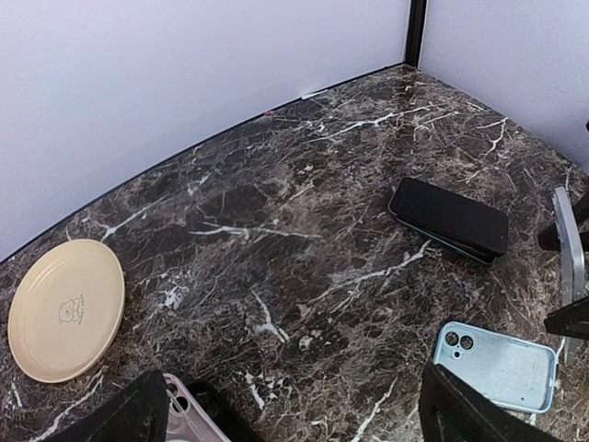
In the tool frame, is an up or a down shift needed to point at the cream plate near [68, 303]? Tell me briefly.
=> Shift down.
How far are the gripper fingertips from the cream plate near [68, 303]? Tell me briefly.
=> Approximately 38.0 cm.
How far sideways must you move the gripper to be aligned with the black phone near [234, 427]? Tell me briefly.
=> 5.2 cm left, approximately.
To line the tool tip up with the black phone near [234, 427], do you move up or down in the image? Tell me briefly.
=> Down, as the camera sees it.
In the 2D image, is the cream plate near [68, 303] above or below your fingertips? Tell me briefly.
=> In the 2D image, the cream plate near [68, 303] is above the fingertips.
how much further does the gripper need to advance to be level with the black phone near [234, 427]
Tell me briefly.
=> About 8.7 cm.
